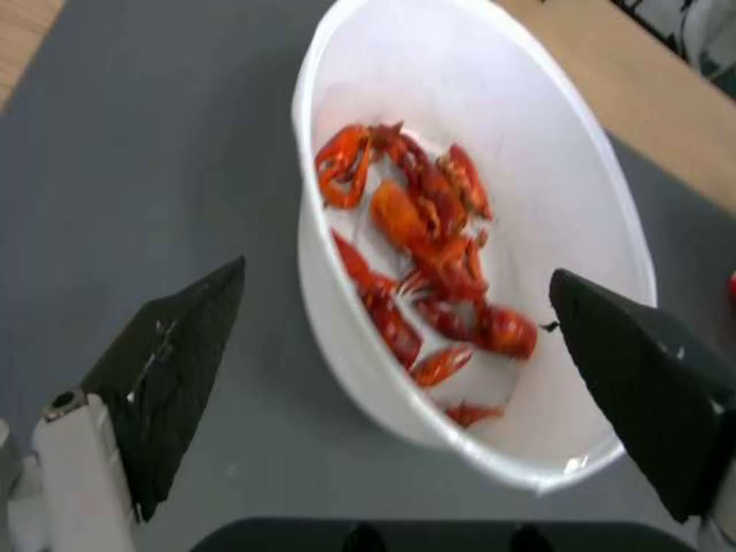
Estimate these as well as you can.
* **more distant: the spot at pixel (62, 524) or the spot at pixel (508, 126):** the spot at pixel (508, 126)
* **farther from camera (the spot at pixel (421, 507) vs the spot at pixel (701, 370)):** the spot at pixel (421, 507)
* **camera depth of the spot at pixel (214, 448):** 8.0 inches
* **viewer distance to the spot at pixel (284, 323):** 9.4 inches
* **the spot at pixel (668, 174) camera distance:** 20.3 inches
